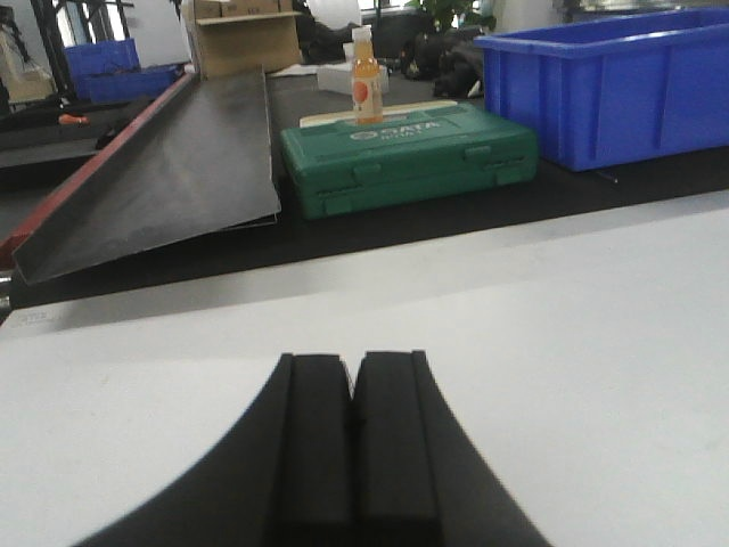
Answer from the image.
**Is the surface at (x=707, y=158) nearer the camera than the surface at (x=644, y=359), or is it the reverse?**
The surface at (x=644, y=359) is closest.

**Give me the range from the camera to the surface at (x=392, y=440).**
Close to 89 mm.

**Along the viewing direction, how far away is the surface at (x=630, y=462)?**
It's roughly 380 mm from the lens.

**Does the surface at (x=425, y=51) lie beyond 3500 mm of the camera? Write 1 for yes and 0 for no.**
0

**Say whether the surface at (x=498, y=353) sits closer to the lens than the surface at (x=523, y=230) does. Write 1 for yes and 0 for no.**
1

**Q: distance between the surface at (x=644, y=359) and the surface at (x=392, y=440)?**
It comes to 460 mm.

